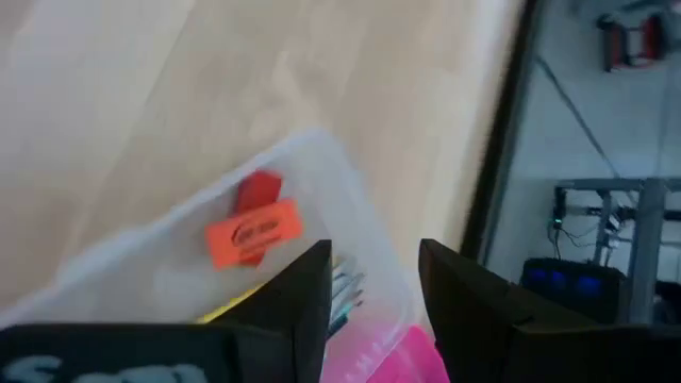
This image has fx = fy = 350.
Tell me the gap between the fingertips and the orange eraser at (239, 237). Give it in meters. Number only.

0.078

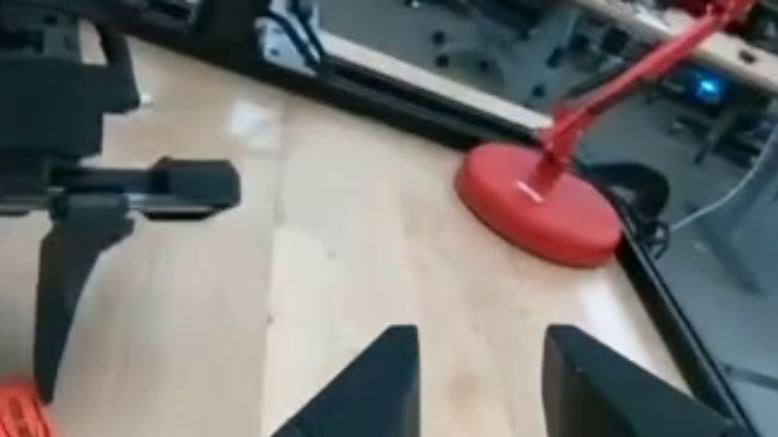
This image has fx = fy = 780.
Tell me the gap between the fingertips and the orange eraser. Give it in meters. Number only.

0.249

